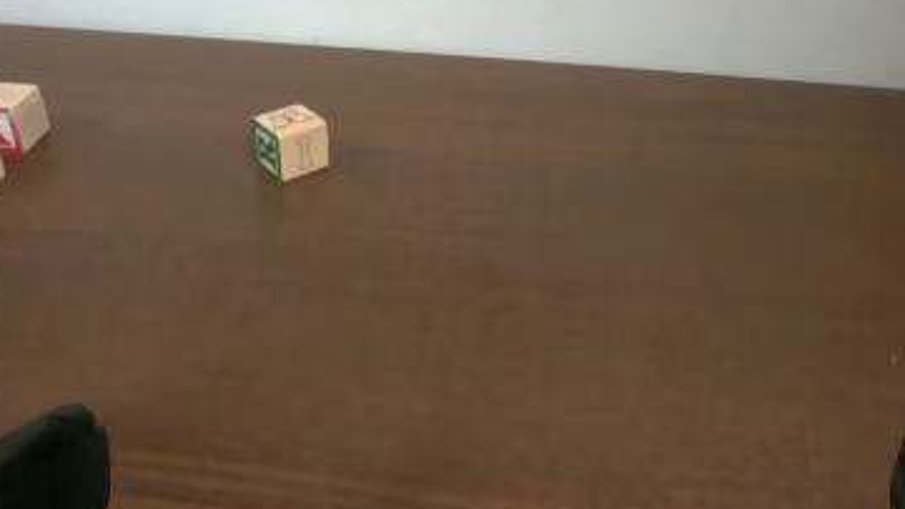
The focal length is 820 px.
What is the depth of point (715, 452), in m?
0.312
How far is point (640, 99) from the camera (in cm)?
58.9
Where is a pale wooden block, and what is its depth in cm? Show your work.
Pixel: (289, 129)
Opposite edges: (292, 106), (292, 179)
Size in pixels = 179 - 106 = 73 px
Actual size: about 4.1 cm
Distance = focal length * actual size / size in pixels = 820 * 4.1 / 73 = 46.1 cm
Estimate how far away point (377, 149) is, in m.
0.502
